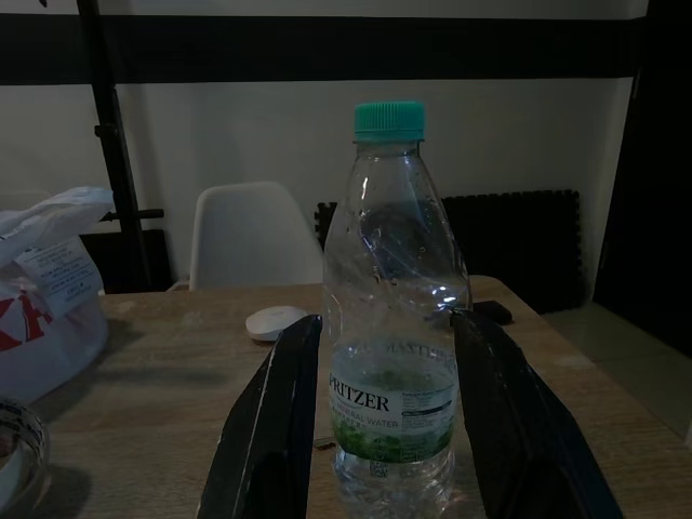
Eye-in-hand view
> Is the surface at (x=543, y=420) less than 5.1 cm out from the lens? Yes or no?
no
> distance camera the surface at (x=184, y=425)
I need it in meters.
0.313 m
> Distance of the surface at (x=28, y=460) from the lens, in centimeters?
24.3 cm
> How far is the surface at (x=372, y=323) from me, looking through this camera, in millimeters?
182 mm
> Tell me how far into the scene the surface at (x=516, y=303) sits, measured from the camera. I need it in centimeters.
49.8 cm
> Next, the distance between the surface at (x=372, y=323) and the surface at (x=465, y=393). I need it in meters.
0.087 m
